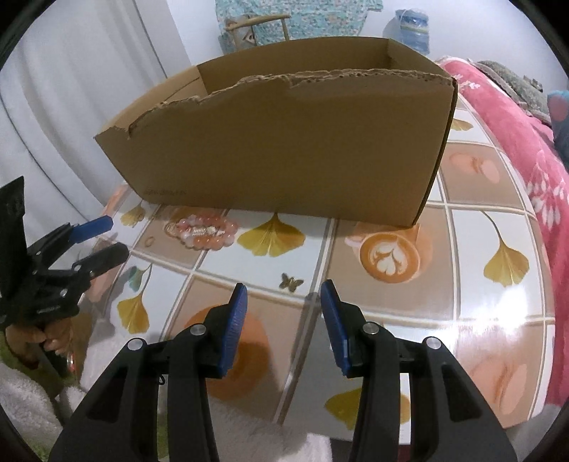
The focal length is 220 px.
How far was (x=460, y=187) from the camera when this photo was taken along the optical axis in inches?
5.83

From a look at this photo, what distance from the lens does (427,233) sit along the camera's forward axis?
0.457 feet

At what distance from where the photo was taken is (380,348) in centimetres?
6.5

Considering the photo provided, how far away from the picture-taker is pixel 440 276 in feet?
0.39

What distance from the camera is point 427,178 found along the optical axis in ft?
0.35

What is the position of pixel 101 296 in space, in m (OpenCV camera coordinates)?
(-0.195, 0.066, 0.170)

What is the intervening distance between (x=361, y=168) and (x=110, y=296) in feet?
0.82

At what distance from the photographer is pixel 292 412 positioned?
95 millimetres

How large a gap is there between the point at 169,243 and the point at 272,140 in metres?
0.14

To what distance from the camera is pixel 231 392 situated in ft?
0.35

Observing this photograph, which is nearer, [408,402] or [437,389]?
[437,389]

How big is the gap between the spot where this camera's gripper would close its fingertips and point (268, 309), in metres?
0.02

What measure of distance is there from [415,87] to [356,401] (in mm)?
161

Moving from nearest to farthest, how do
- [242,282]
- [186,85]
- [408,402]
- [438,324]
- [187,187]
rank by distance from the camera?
1. [408,402]
2. [438,324]
3. [242,282]
4. [187,187]
5. [186,85]

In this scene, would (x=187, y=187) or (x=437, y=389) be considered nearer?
(x=437, y=389)

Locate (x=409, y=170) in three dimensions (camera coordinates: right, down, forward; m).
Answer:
(0.073, -0.037, 0.106)

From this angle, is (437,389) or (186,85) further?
(186,85)

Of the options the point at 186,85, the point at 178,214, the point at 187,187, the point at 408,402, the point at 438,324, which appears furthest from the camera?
the point at 186,85

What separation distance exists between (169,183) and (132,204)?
4.60 inches

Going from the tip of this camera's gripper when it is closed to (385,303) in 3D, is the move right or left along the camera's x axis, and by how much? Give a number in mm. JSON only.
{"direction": "right", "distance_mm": 64}

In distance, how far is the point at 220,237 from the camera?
0.587ft

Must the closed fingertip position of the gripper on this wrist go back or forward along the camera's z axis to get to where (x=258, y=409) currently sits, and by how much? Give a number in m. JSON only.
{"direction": "back", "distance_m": 0.030}

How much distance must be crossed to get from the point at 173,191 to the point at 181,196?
0.42 inches

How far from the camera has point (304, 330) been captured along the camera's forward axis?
0.406 ft

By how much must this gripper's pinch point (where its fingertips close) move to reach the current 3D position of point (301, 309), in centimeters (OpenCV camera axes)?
(1.1, 1.0, 0.3)

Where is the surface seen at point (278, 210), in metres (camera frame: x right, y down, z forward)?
(-0.003, -0.020, 0.177)

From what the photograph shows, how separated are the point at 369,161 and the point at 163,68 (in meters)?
1.85
